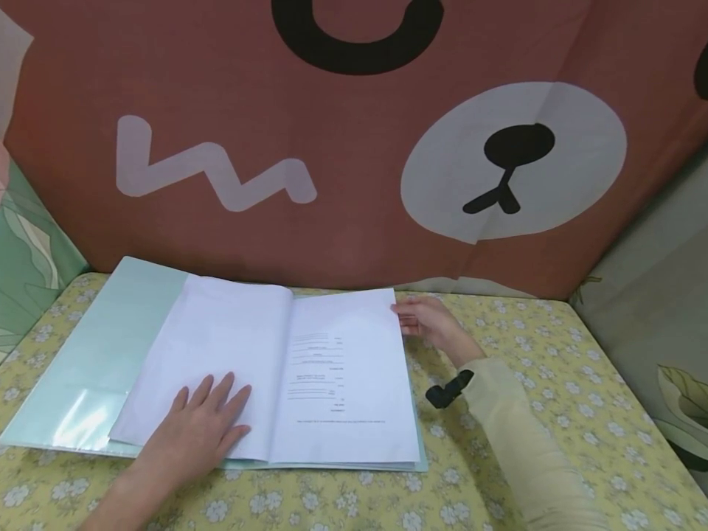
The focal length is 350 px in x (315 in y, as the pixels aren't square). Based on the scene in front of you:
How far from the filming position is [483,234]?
0.629 metres

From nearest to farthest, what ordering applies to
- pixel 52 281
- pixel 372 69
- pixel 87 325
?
pixel 372 69
pixel 87 325
pixel 52 281

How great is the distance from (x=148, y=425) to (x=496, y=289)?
65.6 cm

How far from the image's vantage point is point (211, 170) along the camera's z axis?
0.487 meters

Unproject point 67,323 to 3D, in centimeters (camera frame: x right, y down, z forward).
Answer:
(-49.2, 11.0, 56.7)

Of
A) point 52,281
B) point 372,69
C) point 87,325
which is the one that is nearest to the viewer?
point 372,69

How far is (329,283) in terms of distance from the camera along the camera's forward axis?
685 mm

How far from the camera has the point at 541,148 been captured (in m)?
0.536

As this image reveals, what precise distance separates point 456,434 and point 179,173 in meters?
0.577

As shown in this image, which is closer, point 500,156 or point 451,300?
point 500,156

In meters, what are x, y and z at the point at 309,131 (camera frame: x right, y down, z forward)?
(-0.061, -0.200, 0.466)

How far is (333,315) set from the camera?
0.600m

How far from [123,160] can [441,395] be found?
1.858 feet

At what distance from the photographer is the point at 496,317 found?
0.703m

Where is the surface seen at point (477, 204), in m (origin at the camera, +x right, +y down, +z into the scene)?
(0.199, -0.109, 0.581)

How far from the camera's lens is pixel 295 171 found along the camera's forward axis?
0.501m

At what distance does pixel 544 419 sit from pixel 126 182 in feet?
2.427

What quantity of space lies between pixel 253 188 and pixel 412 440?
0.447 m

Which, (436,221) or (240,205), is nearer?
(240,205)

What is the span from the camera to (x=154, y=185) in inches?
19.50

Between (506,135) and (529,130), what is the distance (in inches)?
1.20

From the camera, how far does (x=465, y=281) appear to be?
0.712m

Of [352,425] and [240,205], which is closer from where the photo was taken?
[352,425]
